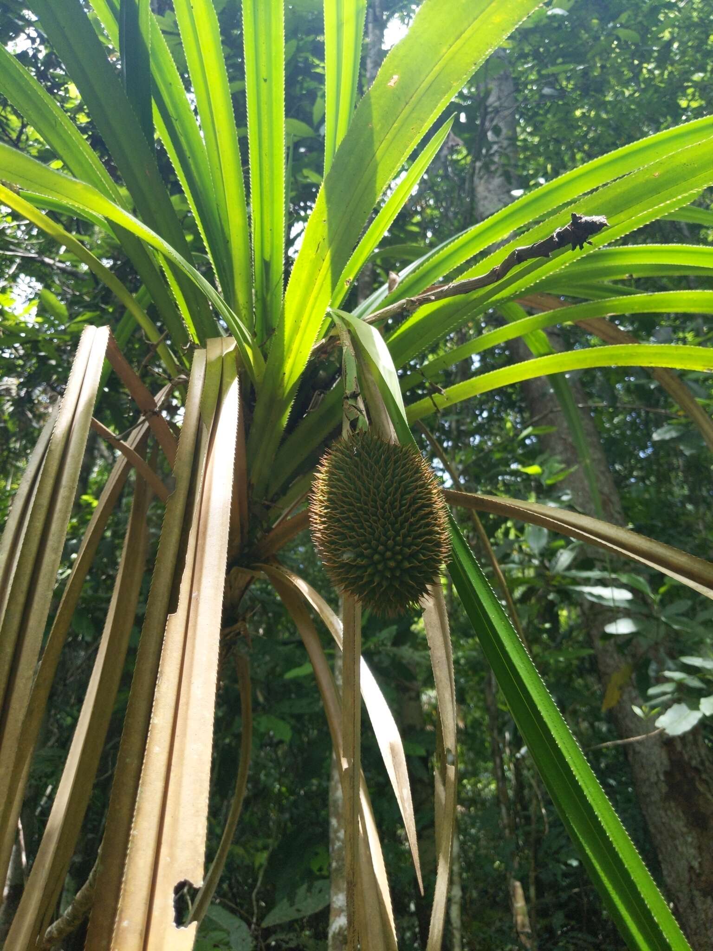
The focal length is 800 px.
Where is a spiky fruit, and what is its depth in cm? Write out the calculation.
Location: (379, 522)
Endpoints: (358, 433), (401, 611)
Apparent size = sqrt((401 - 358)^2 + (611 - 433)^2) = 183 px
Physical size: about 14.5 cm
Distance from the camera = focal length * physical size / apparent size = 800 * 14.5 / 183 = 63.4 cm
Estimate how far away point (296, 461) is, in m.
0.82
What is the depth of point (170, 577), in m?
0.49
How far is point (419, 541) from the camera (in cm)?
63.3
